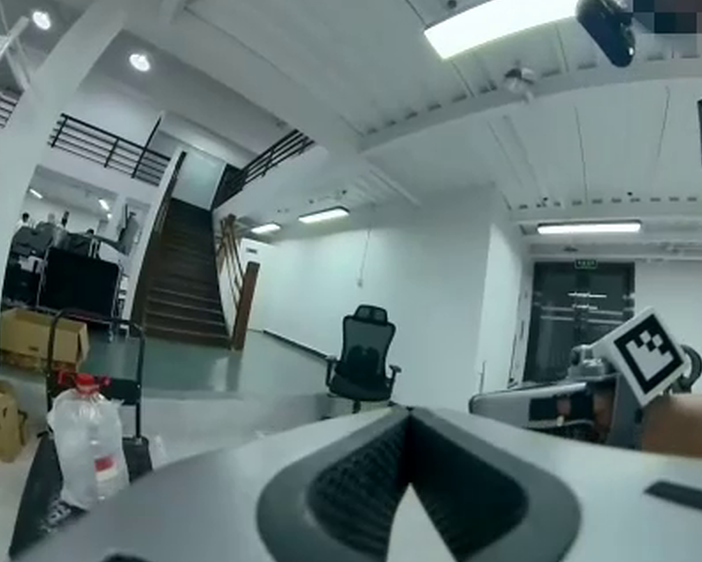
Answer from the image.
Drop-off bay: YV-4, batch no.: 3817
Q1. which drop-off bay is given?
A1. The drop-off bay is YV-4.

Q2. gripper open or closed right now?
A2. Closed, fingertips together.

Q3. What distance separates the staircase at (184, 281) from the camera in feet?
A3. 14.2

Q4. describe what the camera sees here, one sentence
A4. A wide-angle view of a white-walled indoor space with a dark staircase, a black office chair, cardboard boxes, a clear plastic bag on a cart and a black-and-white square marker, with the gripper fingers in the foreground.

